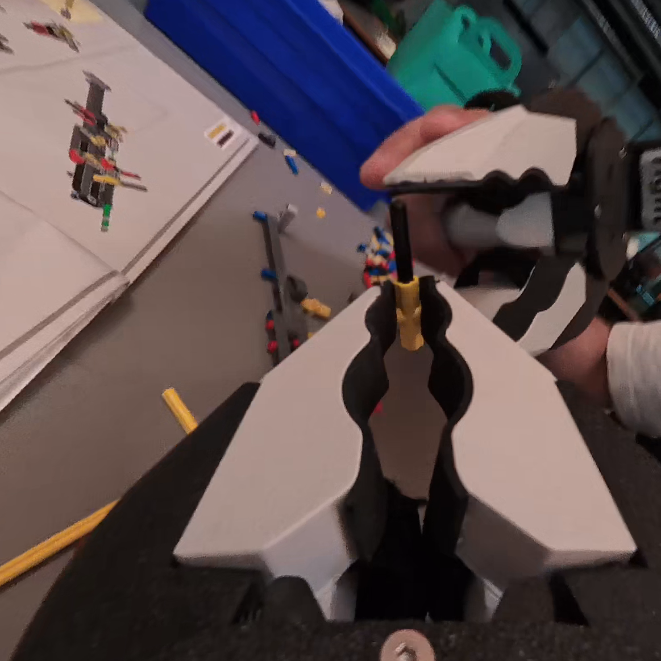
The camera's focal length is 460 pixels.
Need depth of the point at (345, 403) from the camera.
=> About 3.6 in from the camera.
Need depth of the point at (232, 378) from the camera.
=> About 9.3 in from the camera.
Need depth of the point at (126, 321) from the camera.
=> About 8.7 in from the camera.
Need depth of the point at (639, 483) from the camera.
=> About 2.6 in from the camera.
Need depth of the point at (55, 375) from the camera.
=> About 7.3 in from the camera.
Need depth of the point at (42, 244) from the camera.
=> About 8.0 in from the camera.
